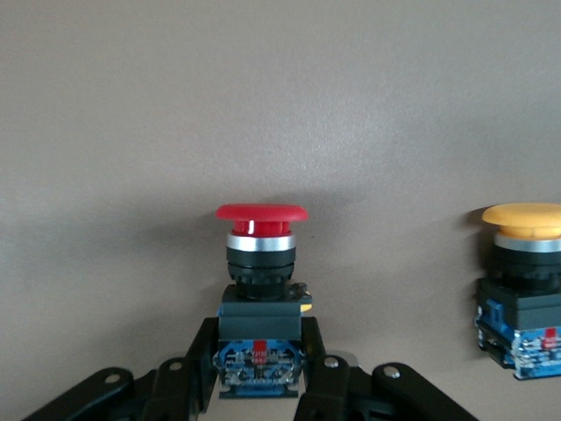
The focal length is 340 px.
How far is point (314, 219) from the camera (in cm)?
17.0
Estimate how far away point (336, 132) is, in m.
0.167
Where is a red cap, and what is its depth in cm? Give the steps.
Pixel: (256, 219)
Edge pixels: (229, 220), (305, 220)
Apparent span = 305 - 229 = 76 px
Physical span: about 3.2 cm
Distance = focal length * physical span / apparent span = 340 * 3.2 / 76 = 14.3 cm
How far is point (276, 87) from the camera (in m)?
0.165
